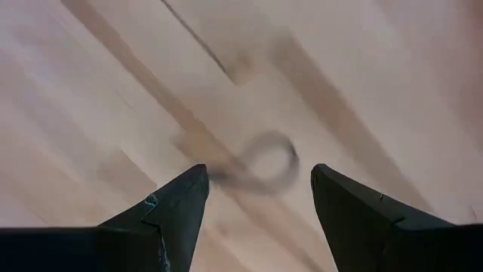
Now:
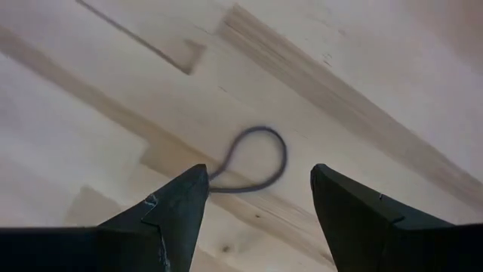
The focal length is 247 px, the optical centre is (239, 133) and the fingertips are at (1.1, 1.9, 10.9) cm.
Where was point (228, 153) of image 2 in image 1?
[244, 150]
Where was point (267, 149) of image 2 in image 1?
[279, 155]
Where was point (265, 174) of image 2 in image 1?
[271, 175]
